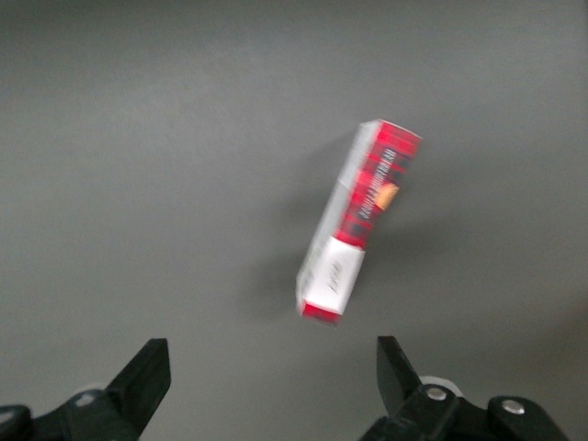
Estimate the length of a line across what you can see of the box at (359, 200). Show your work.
Physical size ≈ 21.4 cm
Edge pixels: (307, 316), (394, 124)
Apparent size = √((394 − 307)² + (316 − 124)²) = 211 px
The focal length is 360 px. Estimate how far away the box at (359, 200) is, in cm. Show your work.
Distance = focal length × physical size ÷ apparent size = 360 × 21.4 ÷ 211 = 36.5 cm
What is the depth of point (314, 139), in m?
0.42
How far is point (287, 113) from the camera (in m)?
0.42
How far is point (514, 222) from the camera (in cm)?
45.3
